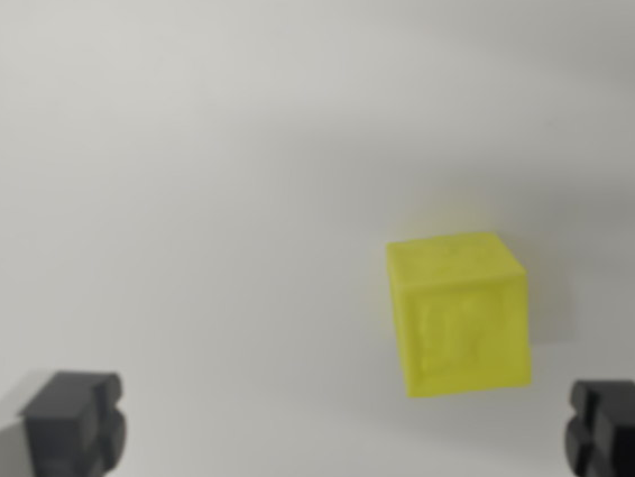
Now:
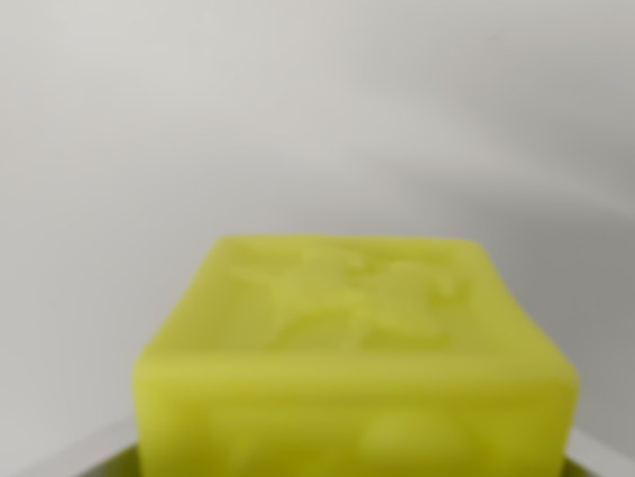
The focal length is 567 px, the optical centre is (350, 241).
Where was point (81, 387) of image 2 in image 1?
[232, 461]
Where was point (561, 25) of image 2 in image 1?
[609, 105]
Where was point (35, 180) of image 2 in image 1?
[175, 299]
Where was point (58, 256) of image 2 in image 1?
[201, 357]
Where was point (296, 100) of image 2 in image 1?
[386, 201]
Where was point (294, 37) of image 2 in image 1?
[379, 151]
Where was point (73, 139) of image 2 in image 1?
[203, 262]
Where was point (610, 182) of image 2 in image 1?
out of view
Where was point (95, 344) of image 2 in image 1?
[240, 423]
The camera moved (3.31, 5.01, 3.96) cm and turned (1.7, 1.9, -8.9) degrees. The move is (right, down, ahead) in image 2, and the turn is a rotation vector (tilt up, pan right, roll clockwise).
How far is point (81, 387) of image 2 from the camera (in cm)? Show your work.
Same point in image 1: (232, 461)
Lens distortion: small
With the camera's turn undone = (232, 461) rotated by (-1.7, -1.9, 8.9) degrees = (176, 460)
Disparity in x = 176 − 81 = 95 px
Pixels from centre = 176 − 350 = -174 px
Depth = (focal length × move right − pixels from centre × move ahead) / disparity = (567 × 3.31 − (-174) × 3.96) / 95 = (1876.77 − (-689.04)) / 95 = 2565.81 / 95 = 27.0 cm
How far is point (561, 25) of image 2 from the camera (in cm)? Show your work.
Same point in image 1: (609, 105)
Lens distortion: small
With the camera's turn undone = (609, 105) rotated by (-1.7, -1.9, 8.9) degrees = (601, 164)
Disparity in y = 164 − 25 = 139 px
Pixels from centre = 164 − 241 = -77 px
Depth = (focal length × move down − pixels from centre × move ahead) / disparity = (567 × 5.01 − (-77) × 3.96) / 139 = (2840.67 − (-304.92)) / 139 = 3145.59 / 139 = 22.6 cm
